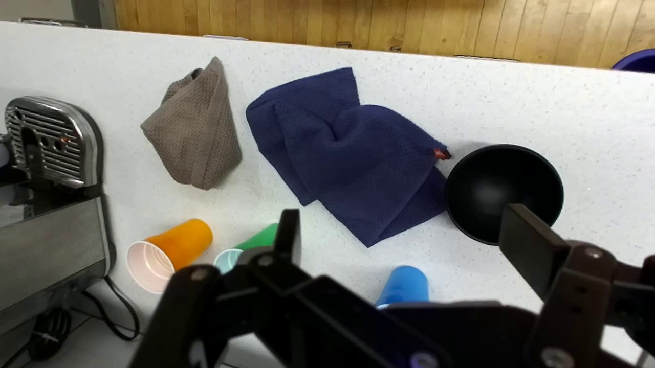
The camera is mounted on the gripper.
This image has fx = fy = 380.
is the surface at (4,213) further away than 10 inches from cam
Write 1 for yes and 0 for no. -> 1
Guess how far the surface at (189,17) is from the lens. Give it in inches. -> about 56.9 inches
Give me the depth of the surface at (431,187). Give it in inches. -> about 19.6 inches
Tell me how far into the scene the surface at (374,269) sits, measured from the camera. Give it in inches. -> about 22.9 inches
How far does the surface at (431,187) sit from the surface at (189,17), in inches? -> about 52.5 inches
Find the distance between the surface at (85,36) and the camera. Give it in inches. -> about 23.2 inches
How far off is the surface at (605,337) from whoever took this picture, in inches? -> about 19.2 inches
